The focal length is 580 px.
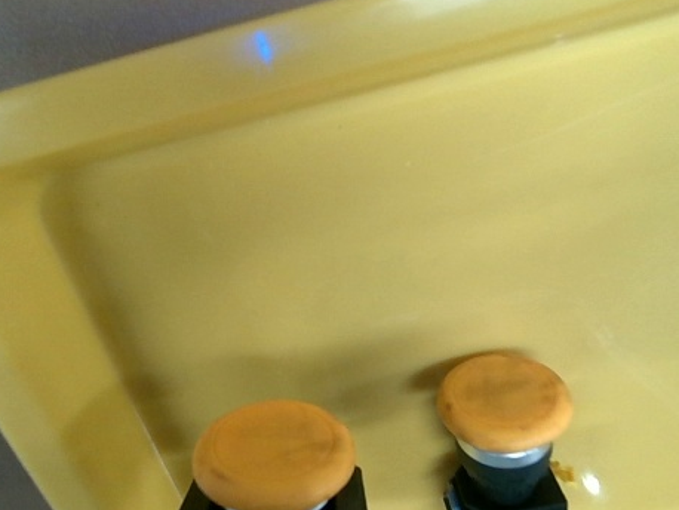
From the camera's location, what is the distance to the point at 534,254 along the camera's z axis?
175mm

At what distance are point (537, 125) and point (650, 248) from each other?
56 millimetres

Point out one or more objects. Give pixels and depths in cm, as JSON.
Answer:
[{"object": "tray", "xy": [285, 242], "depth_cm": 16.5}, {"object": "yellow button", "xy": [272, 455], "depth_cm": 12.9}]

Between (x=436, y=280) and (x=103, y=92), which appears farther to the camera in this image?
(x=436, y=280)

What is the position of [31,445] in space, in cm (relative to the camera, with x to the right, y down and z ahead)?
(-8.7, 5.4, 15.4)

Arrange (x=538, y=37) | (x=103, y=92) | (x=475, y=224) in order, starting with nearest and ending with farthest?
(x=103, y=92)
(x=538, y=37)
(x=475, y=224)

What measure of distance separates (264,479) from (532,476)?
0.093 m

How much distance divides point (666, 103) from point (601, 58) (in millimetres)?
24

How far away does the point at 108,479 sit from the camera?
0.173m

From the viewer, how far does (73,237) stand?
0.158m

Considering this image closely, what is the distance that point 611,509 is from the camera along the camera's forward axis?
22.6cm

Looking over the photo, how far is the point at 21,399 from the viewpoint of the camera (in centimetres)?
14.8

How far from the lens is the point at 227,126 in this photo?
14.7cm

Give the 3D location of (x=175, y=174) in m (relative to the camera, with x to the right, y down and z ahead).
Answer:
(-0.044, -0.022, 0.154)

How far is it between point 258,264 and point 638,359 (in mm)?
131

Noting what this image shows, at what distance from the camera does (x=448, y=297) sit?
0.178m

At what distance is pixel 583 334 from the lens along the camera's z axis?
0.188 metres

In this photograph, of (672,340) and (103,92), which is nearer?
(103,92)
